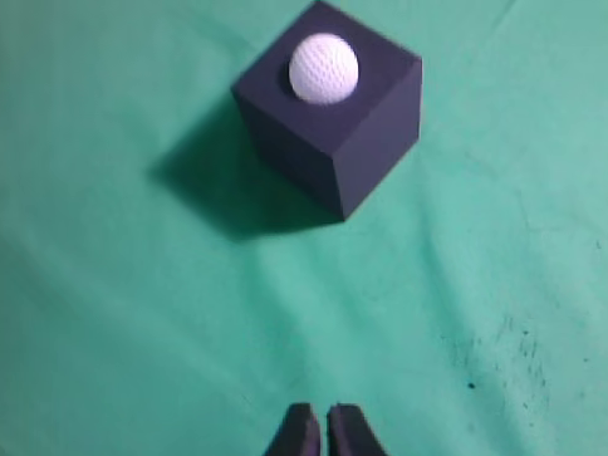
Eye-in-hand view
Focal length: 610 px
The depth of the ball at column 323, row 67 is 0.350 metres.
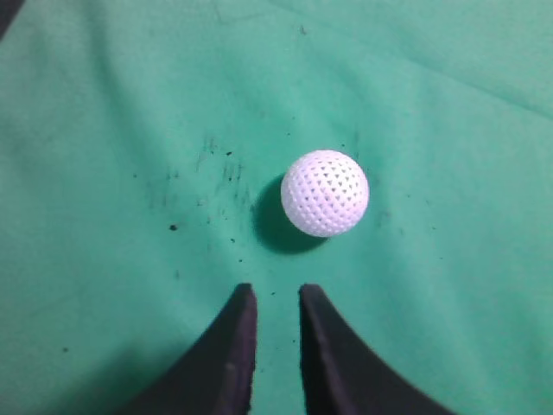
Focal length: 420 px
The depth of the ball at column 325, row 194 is 0.182 metres.
